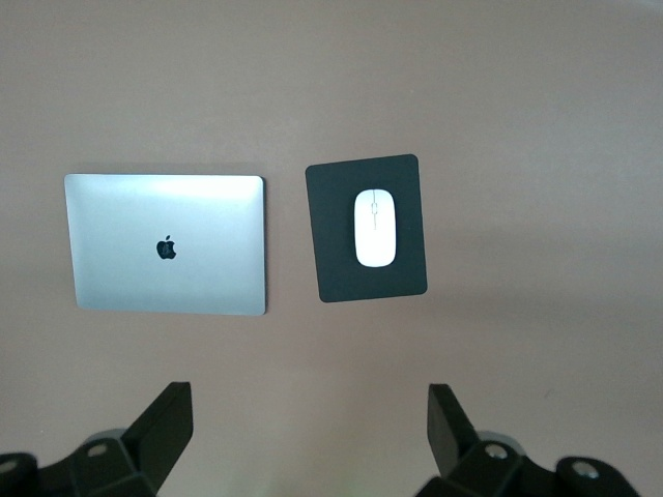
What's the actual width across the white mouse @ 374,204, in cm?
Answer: The real-world width of the white mouse @ 374,204 is close to 5.8 cm.
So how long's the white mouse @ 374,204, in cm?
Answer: Along its longest axis, the white mouse @ 374,204 measures 11.0 cm.
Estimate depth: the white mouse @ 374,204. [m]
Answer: The depth of the white mouse @ 374,204 is 0.572 m.
